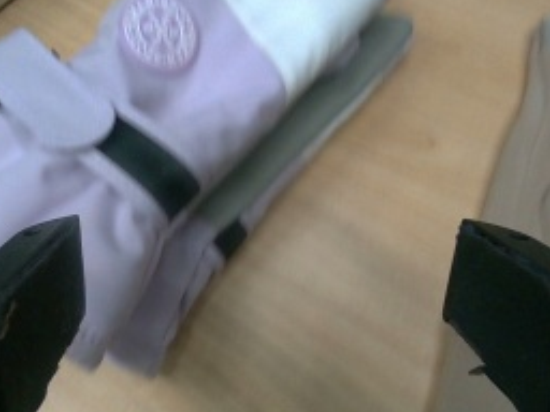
Q: how far apart the surface at (344,22) and the lilac cuff at pixel (119,181)
Use millimeters.
A: 108 millimetres
Q: the depth at the lilac cuff at pixel (119,181) in millimeters?
A: 142 millimetres
Q: I want to know how far the surface at (389,211) is from the camera. Use millimeters.
A: 214 millimetres
Q: The surface at (392,134) is how far from the camera in millimeters?
A: 236 millimetres
Q: In this picture, how far from the camera is the surface at (306,303) in millimeters?
A: 193 millimetres
Q: Can you tell me which is farther away, the surface at (243,410) or the surface at (252,243)?
A: The surface at (252,243)
Q: I'd like the distance from the camera to the surface at (344,22). Use millimeters.
A: 187 millimetres
